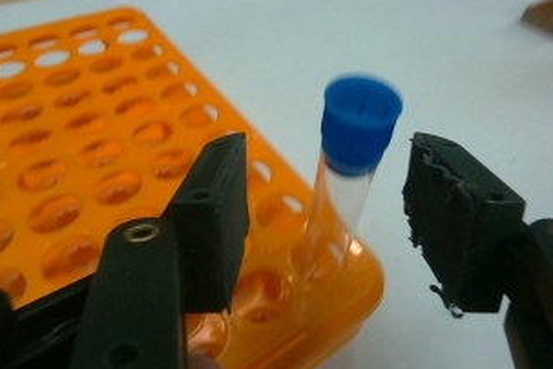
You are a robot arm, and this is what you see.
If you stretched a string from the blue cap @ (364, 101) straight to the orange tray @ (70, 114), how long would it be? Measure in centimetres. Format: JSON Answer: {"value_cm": 15.5}
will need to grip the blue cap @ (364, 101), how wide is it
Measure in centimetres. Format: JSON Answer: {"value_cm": 1.4}
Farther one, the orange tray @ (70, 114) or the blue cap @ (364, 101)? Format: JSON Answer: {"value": "orange tray"}
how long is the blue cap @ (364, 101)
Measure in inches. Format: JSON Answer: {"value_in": 0.9}
